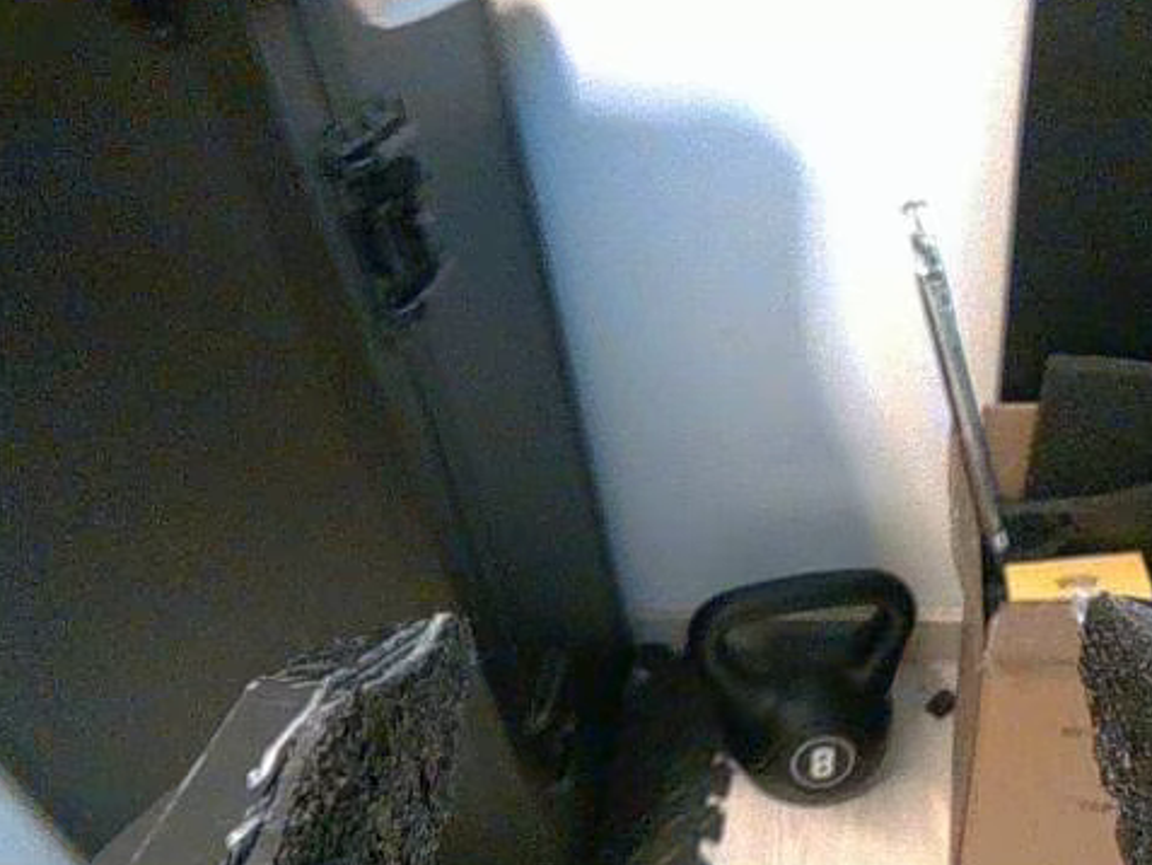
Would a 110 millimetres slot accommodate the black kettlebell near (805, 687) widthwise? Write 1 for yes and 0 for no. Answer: 0
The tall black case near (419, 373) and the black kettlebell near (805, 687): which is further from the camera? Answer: black kettlebell
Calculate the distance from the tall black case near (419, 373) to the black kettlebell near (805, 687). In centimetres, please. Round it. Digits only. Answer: 50
